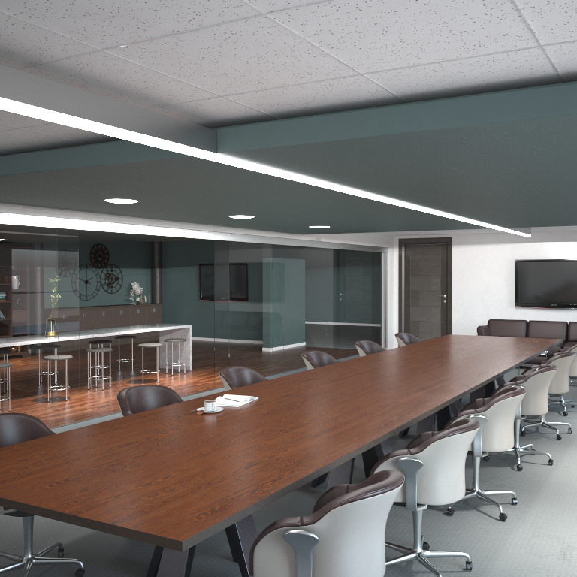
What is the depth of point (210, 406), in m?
3.637
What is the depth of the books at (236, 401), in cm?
394.7
